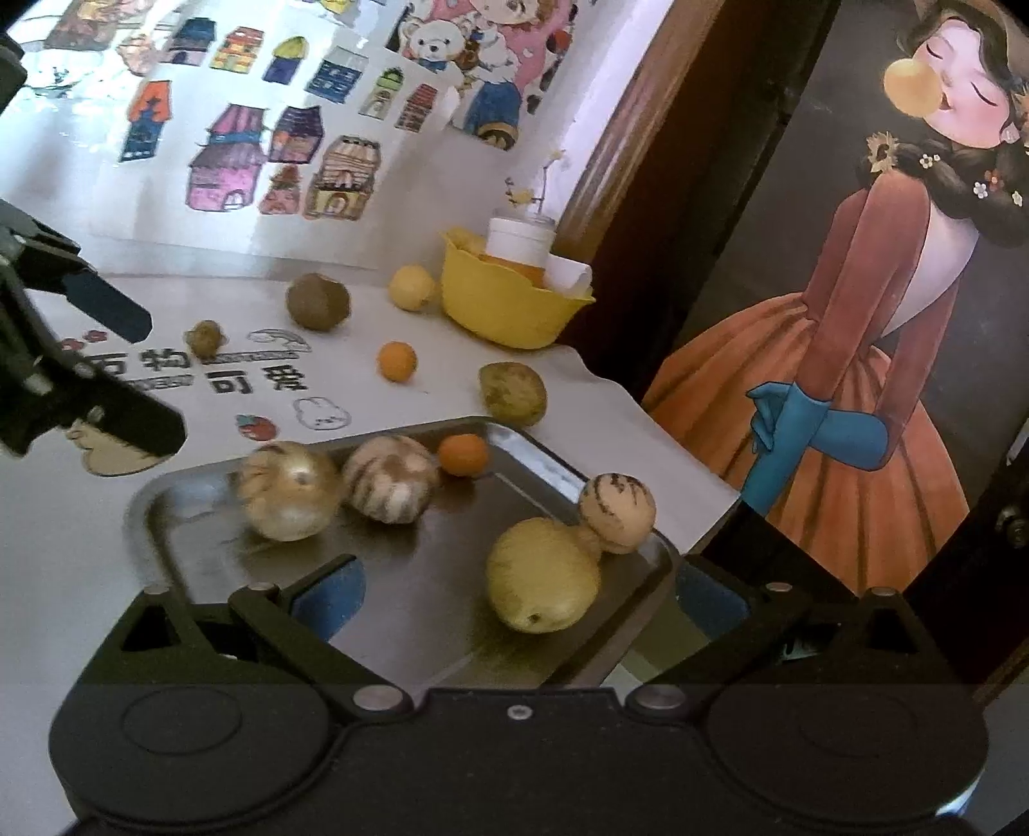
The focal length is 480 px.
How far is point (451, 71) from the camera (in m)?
0.441
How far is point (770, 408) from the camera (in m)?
0.710
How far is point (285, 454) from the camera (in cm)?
20.5
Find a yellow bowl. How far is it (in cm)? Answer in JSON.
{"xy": [491, 300], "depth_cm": 53.1}
